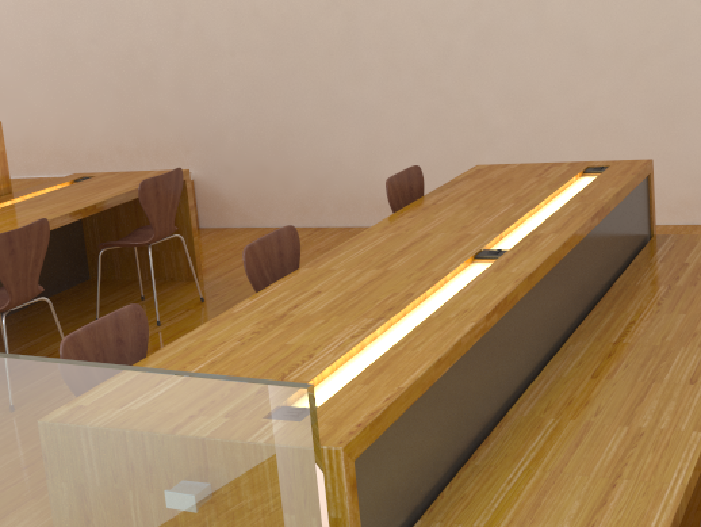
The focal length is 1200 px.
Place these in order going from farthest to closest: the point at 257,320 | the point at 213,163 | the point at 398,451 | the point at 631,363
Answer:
the point at 213,163, the point at 631,363, the point at 257,320, the point at 398,451

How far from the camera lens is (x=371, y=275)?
371 centimetres

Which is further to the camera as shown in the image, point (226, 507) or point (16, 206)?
point (16, 206)

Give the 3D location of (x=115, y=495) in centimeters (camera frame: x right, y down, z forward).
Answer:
(-51, 50, 256)

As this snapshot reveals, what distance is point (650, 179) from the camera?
5.17 m

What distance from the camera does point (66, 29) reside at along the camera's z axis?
7897 mm

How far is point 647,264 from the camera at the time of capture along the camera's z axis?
475 cm

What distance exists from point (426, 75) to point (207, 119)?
1.51 m

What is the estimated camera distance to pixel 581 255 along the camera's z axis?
13.6 ft

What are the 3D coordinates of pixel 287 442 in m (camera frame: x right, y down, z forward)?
(-0.12, 0.34, 2.30)

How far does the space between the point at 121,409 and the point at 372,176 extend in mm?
4902

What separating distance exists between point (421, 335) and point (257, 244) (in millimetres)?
1026

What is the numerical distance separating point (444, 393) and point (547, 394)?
61 centimetres

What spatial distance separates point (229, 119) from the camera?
7.57 meters

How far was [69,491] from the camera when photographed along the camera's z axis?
8.60ft

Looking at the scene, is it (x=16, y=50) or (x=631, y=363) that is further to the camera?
(x=16, y=50)

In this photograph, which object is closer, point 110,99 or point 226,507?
point 226,507

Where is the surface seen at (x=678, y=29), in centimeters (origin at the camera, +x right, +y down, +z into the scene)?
(167, -120, 638)

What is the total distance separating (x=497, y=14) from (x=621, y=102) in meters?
0.83

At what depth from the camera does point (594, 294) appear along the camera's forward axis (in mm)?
4326

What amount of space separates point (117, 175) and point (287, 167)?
4.66 ft

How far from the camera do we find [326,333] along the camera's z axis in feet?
10.3

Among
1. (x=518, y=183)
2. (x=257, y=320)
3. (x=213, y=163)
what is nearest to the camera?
(x=257, y=320)
